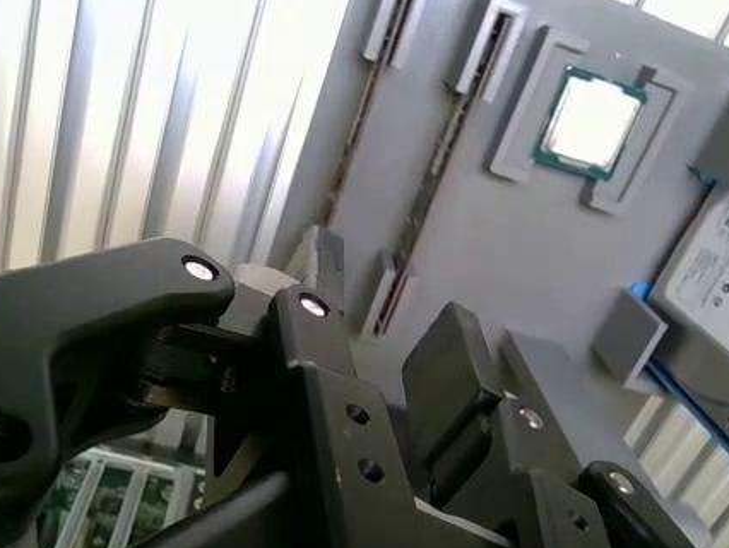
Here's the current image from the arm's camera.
1. So how far away from us is the spot at (483,379) in this picture?
12.9 centimeters
2. So how far away from us is the spot at (361,158) in this picture?
28.3 centimeters
3. So how far away from us is the spot at (411,269) in this picture?
29.3 centimeters
4. So how far away from us is the spot at (341,452) in this picture?
7.8 centimeters
5. So how far away from us is the spot at (389,274) in this picture?
28.6 centimeters
